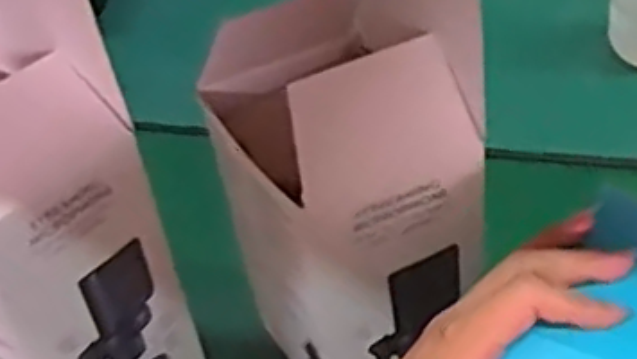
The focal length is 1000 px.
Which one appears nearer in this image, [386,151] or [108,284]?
[386,151]

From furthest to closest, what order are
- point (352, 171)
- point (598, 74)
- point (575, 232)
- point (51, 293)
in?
1. point (598, 74)
2. point (51, 293)
3. point (352, 171)
4. point (575, 232)

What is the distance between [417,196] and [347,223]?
45 mm

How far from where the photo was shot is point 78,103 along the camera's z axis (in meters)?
0.622

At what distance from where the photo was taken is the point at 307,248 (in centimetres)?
58.8

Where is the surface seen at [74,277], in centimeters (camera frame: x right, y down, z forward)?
(-15.1, 6.1, 63.7)

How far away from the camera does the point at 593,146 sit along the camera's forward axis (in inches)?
37.51

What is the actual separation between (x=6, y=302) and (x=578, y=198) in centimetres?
55.1

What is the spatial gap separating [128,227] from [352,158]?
0.568ft

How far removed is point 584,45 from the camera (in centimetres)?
102.2

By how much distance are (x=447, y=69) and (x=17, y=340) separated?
0.319 meters

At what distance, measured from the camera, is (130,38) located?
3.911ft

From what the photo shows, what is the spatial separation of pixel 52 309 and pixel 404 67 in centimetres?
26.7

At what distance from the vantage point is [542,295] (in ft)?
1.483

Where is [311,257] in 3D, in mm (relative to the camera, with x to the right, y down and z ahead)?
(-4, 47, 598)

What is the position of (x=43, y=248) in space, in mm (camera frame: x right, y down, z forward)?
(-163, 41, 612)

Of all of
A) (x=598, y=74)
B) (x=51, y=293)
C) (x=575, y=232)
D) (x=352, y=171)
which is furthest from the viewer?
(x=598, y=74)

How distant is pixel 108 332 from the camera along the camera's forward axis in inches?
26.65

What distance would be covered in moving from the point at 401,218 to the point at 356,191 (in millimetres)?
37

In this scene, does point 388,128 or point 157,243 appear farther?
point 157,243

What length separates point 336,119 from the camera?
564 mm

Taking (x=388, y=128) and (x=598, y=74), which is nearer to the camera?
(x=388, y=128)

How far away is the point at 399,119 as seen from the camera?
0.571 metres
